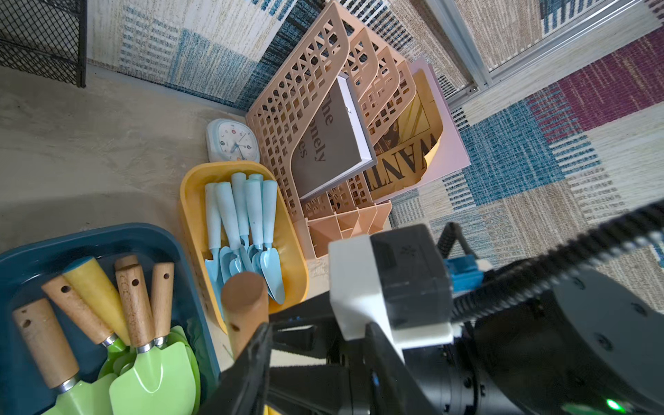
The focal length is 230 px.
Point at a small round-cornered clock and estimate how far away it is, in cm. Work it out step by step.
Position in the image: (231, 139)
Edges: (206, 140), (257, 140)
Apparent span = 257 - 206 = 51 px
Actual span ≈ 9.0 cm
Distance = focal length · actual span / apparent span = 230 · 9.0 / 51 = 40.6 cm
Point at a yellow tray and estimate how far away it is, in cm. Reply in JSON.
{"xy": [206, 173], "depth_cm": 35.2}
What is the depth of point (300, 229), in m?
0.409
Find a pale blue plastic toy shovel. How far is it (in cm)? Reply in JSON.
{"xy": [270, 263], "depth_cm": 39.3}
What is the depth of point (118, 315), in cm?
24.5
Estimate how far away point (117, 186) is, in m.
0.313
